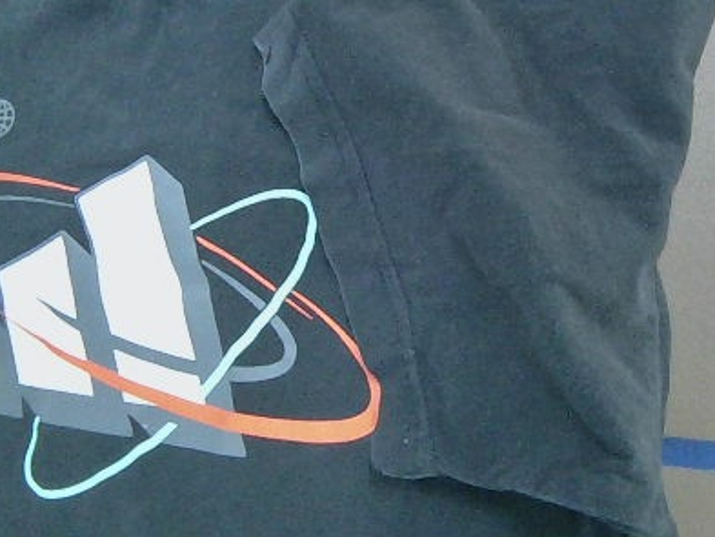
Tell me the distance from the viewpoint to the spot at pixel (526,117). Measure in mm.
298

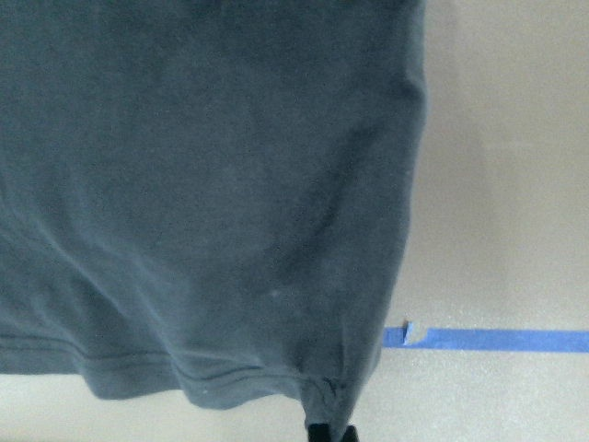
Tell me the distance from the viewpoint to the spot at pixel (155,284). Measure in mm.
169

